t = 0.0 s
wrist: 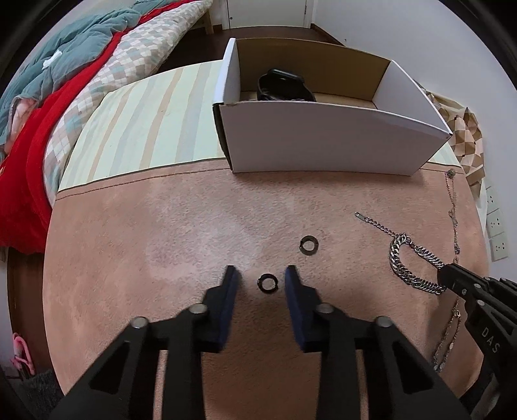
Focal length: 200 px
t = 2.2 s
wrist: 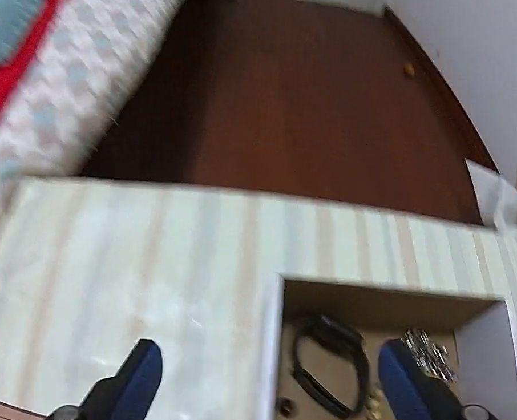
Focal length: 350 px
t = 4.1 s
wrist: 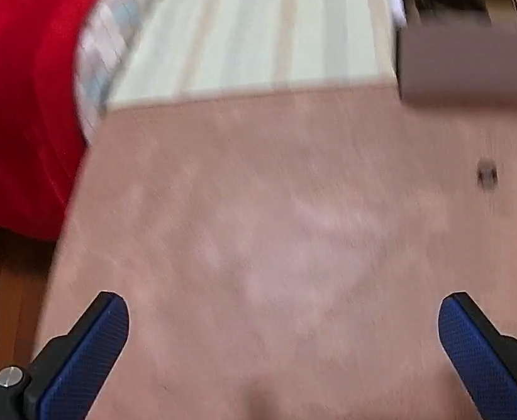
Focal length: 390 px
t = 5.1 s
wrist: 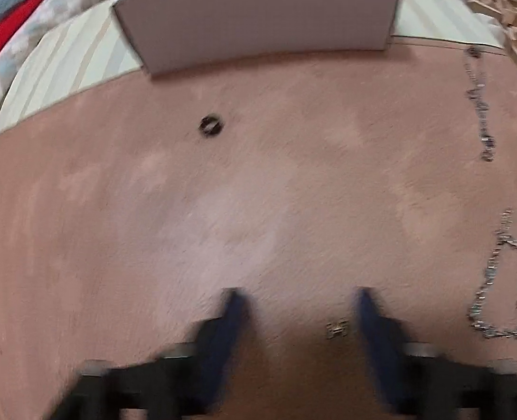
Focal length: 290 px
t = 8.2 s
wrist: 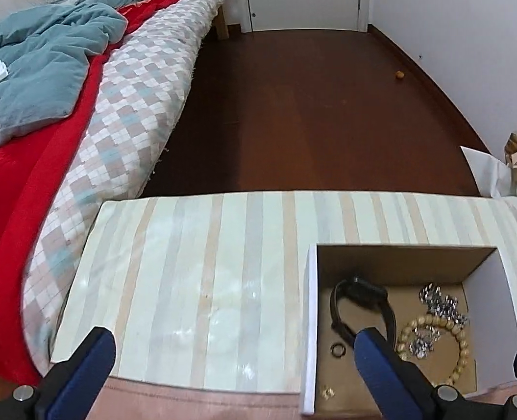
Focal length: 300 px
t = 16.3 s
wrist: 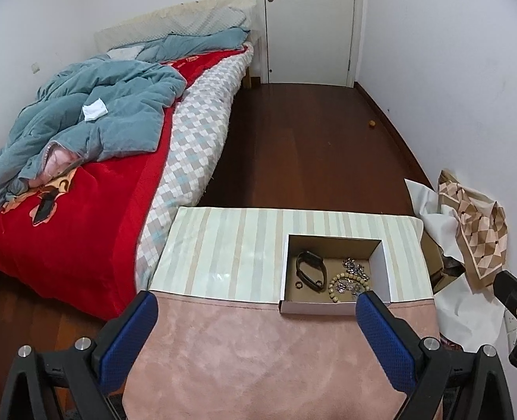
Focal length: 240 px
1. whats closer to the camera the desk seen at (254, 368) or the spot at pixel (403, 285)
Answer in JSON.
{"value": "desk seen at (254, 368)"}
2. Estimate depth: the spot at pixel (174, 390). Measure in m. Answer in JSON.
{"value_m": 0.296}
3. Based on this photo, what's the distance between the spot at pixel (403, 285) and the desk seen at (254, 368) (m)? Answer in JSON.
{"value_m": 0.323}
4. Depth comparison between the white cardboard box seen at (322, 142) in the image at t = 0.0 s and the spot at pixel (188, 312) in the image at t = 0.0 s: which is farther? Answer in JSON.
{"value": "white cardboard box seen at (322, 142) in the image at t = 0.0 s"}
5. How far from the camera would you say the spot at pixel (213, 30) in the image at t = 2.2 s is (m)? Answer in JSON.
{"value_m": 1.463}
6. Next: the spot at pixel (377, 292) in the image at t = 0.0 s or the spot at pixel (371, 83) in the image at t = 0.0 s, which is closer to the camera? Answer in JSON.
{"value": "spot at pixel (377, 292) in the image at t = 0.0 s"}
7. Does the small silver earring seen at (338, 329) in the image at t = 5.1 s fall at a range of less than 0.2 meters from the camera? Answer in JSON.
{"value": true}
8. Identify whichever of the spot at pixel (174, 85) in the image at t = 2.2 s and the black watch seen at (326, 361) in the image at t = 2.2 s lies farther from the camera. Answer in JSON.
{"value": "spot at pixel (174, 85) in the image at t = 2.2 s"}
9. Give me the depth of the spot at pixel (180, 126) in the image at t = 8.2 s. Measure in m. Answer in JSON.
{"value_m": 1.206}
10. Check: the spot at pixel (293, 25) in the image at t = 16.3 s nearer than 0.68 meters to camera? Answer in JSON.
{"value": false}
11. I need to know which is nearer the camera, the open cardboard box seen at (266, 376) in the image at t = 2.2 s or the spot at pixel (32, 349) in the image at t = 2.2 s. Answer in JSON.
{"value": "open cardboard box seen at (266, 376) in the image at t = 2.2 s"}
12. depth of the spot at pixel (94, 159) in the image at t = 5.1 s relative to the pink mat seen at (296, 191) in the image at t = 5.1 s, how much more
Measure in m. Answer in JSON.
{"value_m": 0.030}
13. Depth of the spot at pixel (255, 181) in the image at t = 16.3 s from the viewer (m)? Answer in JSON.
{"value_m": 1.252}
